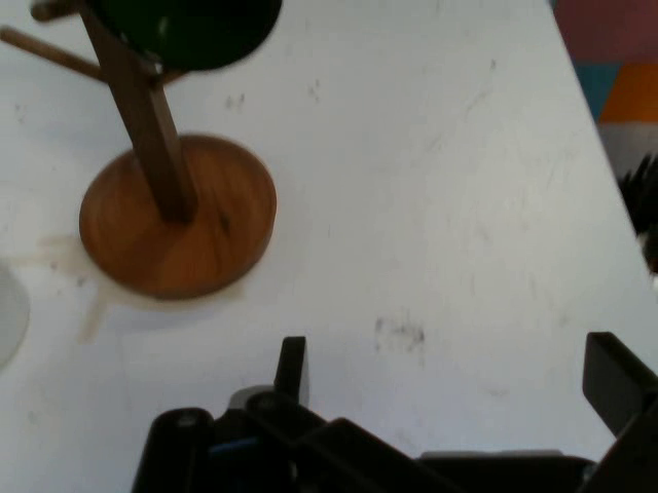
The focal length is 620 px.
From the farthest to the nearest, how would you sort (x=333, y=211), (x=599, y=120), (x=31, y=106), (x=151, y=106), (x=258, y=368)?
(x=599, y=120), (x=31, y=106), (x=333, y=211), (x=258, y=368), (x=151, y=106)

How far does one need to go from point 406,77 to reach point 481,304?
242 millimetres

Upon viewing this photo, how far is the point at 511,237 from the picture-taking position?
465mm

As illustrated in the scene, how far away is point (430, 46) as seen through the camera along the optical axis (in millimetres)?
594

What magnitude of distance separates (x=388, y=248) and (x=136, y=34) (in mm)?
239

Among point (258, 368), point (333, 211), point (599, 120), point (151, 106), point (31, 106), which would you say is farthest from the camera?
point (599, 120)

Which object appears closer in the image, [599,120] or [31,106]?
[31,106]

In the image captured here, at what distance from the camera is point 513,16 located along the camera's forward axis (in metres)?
0.61

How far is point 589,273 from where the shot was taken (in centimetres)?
44.5

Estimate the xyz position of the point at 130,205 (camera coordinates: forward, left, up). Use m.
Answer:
(0.477, 0.152, 0.031)

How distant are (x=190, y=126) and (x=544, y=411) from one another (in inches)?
14.45

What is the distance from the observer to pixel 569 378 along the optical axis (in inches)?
15.81

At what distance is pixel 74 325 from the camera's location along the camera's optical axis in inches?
17.40

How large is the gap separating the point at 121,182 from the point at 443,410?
295 millimetres

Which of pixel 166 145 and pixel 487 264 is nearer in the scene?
pixel 166 145

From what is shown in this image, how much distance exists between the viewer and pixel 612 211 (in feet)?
1.56

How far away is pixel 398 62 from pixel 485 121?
10.8cm

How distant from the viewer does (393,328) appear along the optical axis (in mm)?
427

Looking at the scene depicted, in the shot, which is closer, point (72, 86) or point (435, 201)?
point (435, 201)

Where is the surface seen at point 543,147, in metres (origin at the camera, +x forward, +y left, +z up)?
(0.515, -0.176, 0.081)

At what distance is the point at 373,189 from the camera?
0.50 metres

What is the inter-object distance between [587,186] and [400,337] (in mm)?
199

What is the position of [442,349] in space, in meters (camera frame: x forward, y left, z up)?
(0.417, -0.076, -0.070)
